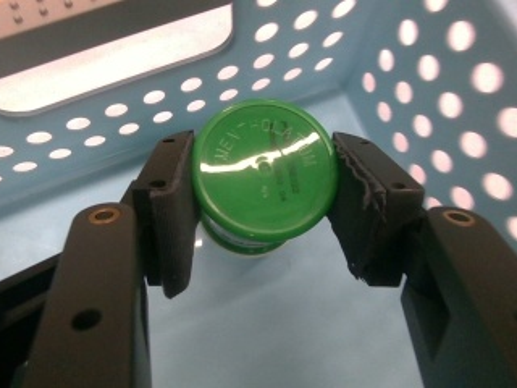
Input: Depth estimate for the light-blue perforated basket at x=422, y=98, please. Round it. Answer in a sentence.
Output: Looking through the camera, the light-blue perforated basket at x=422, y=98 is about 5 inches away.
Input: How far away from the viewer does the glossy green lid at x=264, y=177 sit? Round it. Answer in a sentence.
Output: The estimated depth of the glossy green lid at x=264, y=177 from the camera is 4 inches.
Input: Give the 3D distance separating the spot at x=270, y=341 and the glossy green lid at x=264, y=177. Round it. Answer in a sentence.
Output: Taking depth into account, the spot at x=270, y=341 and the glossy green lid at x=264, y=177 are 3 inches apart.
